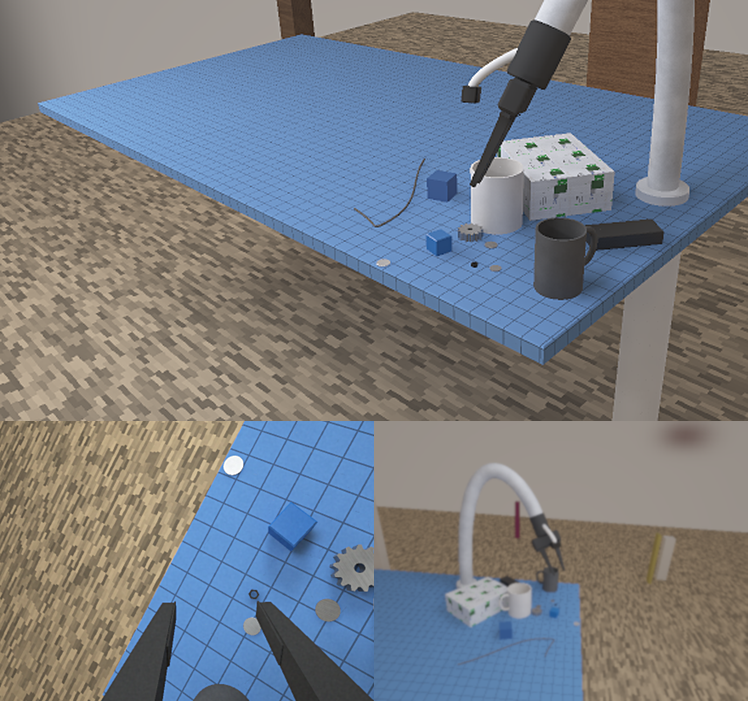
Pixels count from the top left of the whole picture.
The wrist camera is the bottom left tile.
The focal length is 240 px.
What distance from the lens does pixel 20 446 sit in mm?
1648

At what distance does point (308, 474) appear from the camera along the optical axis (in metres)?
0.24

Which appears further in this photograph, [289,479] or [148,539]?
[148,539]

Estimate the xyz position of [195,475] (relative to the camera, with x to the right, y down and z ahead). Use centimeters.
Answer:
(4.7, -43.1, 122.2)

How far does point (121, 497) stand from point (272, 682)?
1293 millimetres

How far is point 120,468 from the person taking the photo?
1.37 meters

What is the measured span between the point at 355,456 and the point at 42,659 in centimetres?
168.1

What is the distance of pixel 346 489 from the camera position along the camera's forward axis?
23.1 centimetres

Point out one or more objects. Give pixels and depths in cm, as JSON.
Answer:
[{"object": "gear", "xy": [364, 565], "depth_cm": 20.6}, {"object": "block", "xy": [292, 526], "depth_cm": 21.5}, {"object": "nut", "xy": [250, 596], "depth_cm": 24.4}, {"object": "coin", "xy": [252, 626], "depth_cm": 24.3}]

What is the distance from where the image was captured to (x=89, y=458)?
145.2 centimetres

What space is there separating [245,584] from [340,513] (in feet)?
0.38

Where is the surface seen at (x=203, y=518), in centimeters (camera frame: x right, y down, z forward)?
(1.9, -4.8, 27.5)

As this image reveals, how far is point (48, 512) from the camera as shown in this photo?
1.51m

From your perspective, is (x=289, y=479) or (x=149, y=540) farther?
(x=149, y=540)

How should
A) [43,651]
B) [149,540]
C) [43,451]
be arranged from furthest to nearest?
1. [43,451]
2. [43,651]
3. [149,540]

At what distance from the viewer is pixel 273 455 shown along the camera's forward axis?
0.844 feet

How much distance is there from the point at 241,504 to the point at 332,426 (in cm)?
11.8

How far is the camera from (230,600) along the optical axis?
25.5 centimetres
